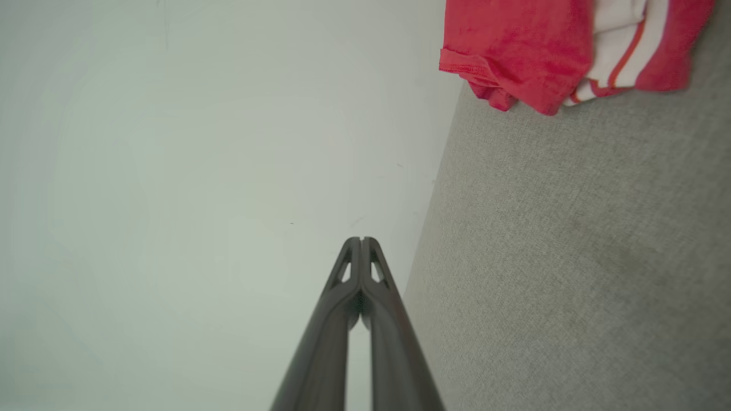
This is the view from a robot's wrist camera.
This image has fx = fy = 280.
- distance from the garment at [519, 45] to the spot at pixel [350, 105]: 10.1 inches
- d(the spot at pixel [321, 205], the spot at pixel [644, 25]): 14.2 inches
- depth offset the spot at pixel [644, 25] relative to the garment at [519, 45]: -1.8 inches
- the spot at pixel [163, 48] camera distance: 13.3 inches
